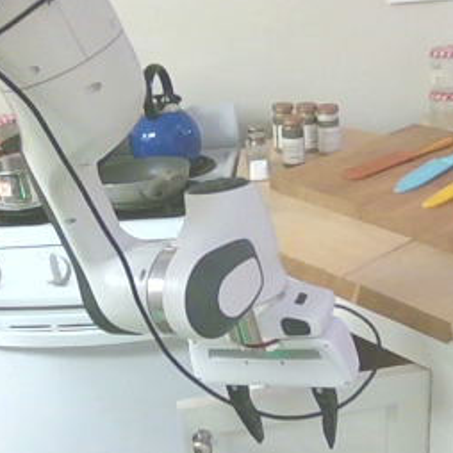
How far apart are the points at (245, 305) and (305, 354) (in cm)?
13.3
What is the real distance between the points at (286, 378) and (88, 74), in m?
0.432
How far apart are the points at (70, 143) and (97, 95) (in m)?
0.048
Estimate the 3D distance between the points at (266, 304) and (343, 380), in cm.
12.6
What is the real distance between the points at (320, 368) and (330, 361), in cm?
1.8
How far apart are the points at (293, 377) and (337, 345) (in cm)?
8.0
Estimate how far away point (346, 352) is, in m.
0.758
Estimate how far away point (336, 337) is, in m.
0.748
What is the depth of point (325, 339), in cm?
74.5
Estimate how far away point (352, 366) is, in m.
0.764
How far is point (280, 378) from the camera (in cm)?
80.2
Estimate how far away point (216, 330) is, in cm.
66.3
